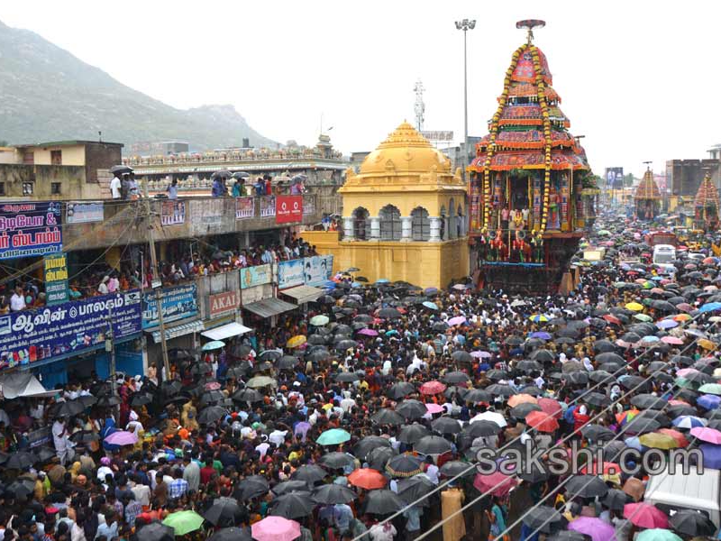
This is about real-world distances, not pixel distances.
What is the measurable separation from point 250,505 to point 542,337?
12.1m

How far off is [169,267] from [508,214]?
17.9 metres

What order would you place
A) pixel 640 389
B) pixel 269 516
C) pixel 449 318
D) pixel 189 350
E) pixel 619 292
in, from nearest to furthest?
pixel 269 516, pixel 640 389, pixel 189 350, pixel 449 318, pixel 619 292

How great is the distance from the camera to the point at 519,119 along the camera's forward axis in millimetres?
32894

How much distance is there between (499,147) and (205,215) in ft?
52.8

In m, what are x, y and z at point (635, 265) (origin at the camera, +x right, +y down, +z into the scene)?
(14.73, -0.27, 39.83)

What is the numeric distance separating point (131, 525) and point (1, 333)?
557cm

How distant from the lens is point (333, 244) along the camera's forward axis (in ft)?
116

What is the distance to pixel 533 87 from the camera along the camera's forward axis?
3331 cm

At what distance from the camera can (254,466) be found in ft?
39.4

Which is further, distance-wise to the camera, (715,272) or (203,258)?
(715,272)

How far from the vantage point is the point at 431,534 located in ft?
38.4

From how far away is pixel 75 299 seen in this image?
16.8 metres

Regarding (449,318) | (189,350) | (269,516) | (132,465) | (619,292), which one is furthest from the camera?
(619,292)

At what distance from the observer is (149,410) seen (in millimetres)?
16302

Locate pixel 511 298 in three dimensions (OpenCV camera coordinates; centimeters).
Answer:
(610, 115, 3000)

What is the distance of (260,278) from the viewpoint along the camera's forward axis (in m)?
23.7

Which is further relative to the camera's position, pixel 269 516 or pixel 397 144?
pixel 397 144

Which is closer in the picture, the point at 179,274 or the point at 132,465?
the point at 132,465

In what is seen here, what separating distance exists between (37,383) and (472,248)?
24700 millimetres

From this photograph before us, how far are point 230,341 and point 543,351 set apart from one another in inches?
365

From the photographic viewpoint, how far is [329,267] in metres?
28.4

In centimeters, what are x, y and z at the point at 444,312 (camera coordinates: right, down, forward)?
(294, 146, 2586)
